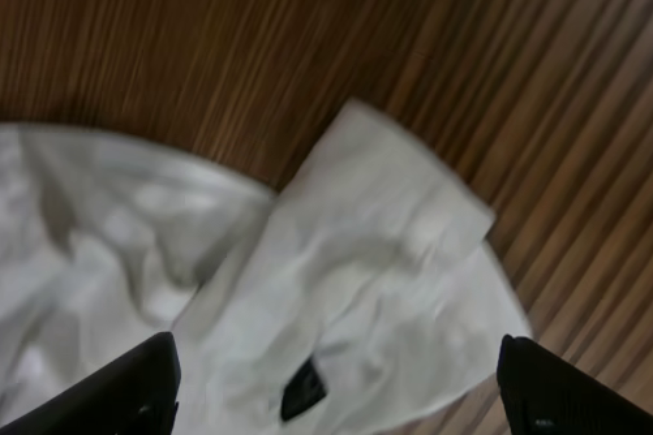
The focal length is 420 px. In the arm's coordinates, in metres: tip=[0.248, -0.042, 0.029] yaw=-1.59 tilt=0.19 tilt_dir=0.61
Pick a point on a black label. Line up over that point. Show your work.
Black label: at (304, 393)
Spot straight below the gripper: (356, 309)
Error right in the image ≈ -0.014 m
Error up in the image ≈ -0.027 m
Image right, in the arm's axes = (cos(yaw), sin(yaw)) = (cos(-1.59), sin(-1.59)) = (-0.019, -1.000)
Image up, in the arm's axes = (-sin(yaw), cos(yaw)) = (1.000, -0.019)
Move = error right · image right + error up · image up = -0.014 · (-0.019, -1.000) + (-0.027) · (1.000, -0.019) = (-0.027, 0.015) m
Target = tip + move = (0.248, -0.042) + (-0.027, 0.015) = (0.221, -0.027) m
Distance to move = √((-0.027)² + 0.015²) = 0.031 m
Already lined up (within 0.02 m)? 0.031 ≥ 0.02, so no
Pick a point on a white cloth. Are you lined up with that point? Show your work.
White cloth: at (112, 241)
Spot straight below the gripper: (356, 309)
Error right in the image ≈ -0.077 m
Error up in the image ≈ 0.011 m
Image right, in the arm's axes = (cos(yaw), sin(yaw)) = (cos(-1.59), sin(-1.59)) = (-0.019, -1.000)
Image up, in the arm's axes = (-sin(yaw), cos(yaw)) = (1.000, -0.019)
Move = error right · image right + error up · image up = -0.077 · (-0.019, -1.000) + 0.011 · (1.000, -0.019) = (0.012, 0.077) m
Target = tip + move = (0.248, -0.042) + (0.012, 0.077) = (0.260, 0.035) m
Distance to move = √(0.012² + 0.077²) = 0.078 m
Lined up (within 0.02 m)? 0.078 ≥ 0.02, so no
